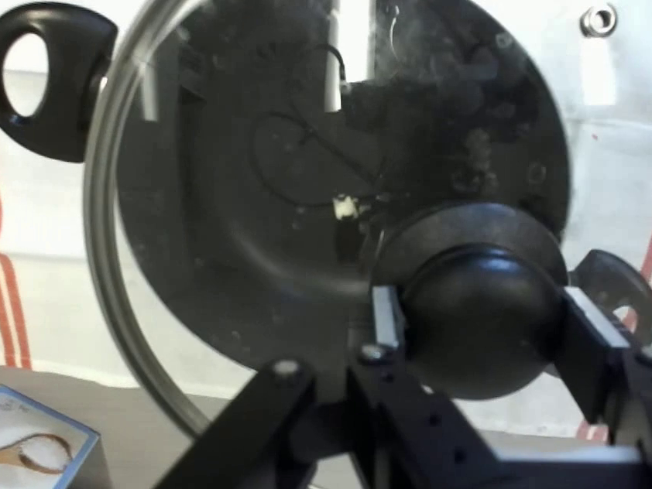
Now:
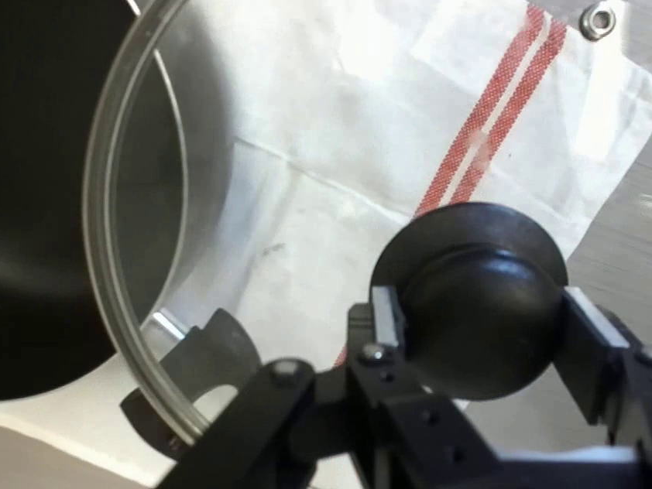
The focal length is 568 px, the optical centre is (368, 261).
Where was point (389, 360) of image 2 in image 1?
on the gripper
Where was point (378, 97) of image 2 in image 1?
[639, 32]
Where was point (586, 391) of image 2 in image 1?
on the gripper
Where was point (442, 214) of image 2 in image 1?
moved
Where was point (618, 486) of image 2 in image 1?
on the gripper
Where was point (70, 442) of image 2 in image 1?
hidden
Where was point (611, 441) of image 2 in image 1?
on the gripper
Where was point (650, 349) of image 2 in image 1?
on the gripper
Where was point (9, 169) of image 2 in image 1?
hidden
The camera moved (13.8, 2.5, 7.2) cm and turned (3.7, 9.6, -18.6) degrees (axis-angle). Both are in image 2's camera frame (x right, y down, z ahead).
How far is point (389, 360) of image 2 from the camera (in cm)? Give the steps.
Match in image 1: it moves with the camera, so can't triangulate
Depth ≈ 12.4 cm
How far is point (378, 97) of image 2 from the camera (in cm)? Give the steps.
Match in image 1: (639, 32)
Lens distortion: small
Without the rotation = (639, 32) rotated by (-3.7, -9.6, 18.6) degrees = (574, 162)
Parallax in x = 574 - 378 = 196 px
Pixels from centre = 574 - 368 = 206 px
Depth = (focal length × move right - pixels from centre × move ahead) / parallax = (568 × 13.8 - 206 × 7.2) / 196 = (7838.4 - 1483.2) / 196 = 6355.2 / 196 = 32.4 cm
